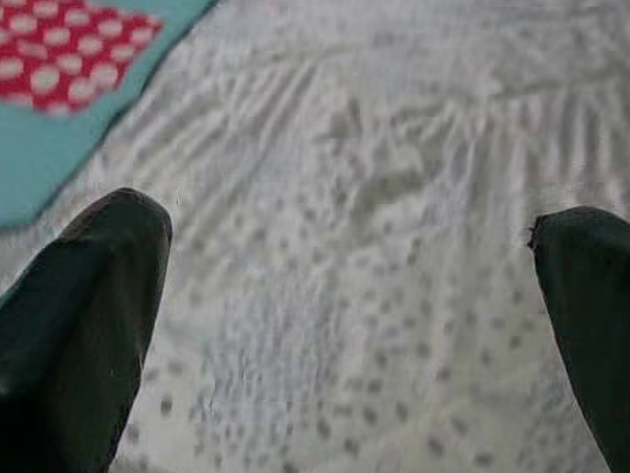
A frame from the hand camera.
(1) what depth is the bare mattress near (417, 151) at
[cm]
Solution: 39.0 cm.
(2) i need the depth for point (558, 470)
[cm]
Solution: 25.9 cm.
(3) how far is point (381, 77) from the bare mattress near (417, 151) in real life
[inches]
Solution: 3.5 in.
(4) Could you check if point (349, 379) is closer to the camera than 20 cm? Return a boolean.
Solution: False
